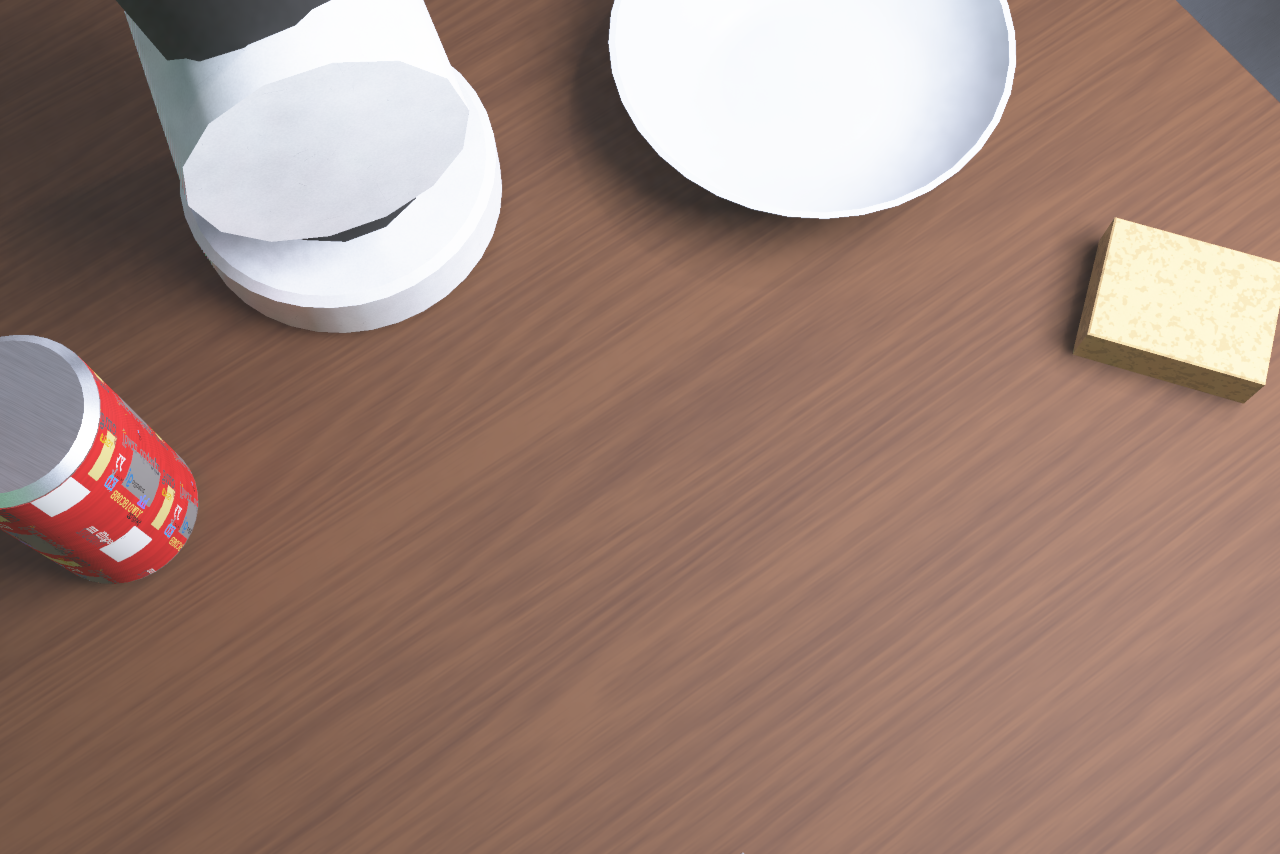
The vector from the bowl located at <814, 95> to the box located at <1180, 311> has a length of 0.198 m.
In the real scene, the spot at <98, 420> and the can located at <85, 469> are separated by 0.018 m, point to point.
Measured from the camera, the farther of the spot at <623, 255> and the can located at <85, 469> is the spot at <623, 255>.
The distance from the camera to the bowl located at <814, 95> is 0.665 m.
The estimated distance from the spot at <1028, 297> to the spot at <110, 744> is 0.446 m.
